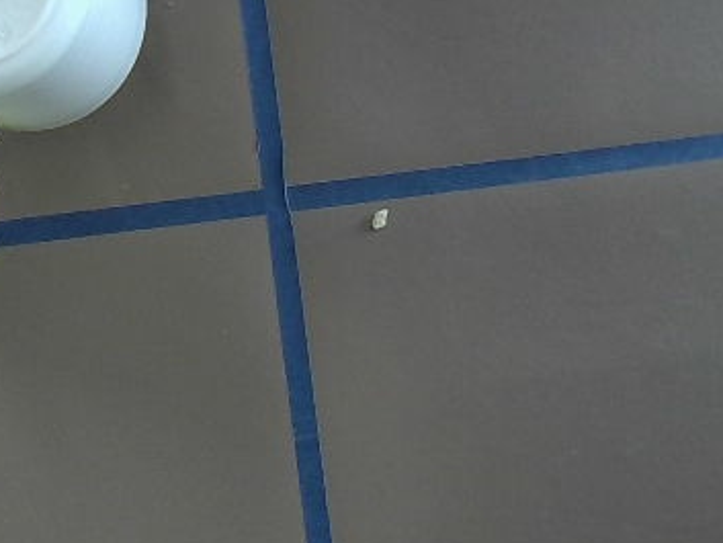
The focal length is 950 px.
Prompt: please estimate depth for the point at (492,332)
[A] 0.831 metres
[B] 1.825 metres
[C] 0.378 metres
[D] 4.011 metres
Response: C

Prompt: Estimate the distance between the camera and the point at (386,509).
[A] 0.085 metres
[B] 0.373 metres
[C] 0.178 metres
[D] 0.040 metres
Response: B

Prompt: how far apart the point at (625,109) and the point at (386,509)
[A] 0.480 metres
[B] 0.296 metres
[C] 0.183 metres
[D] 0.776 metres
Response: C

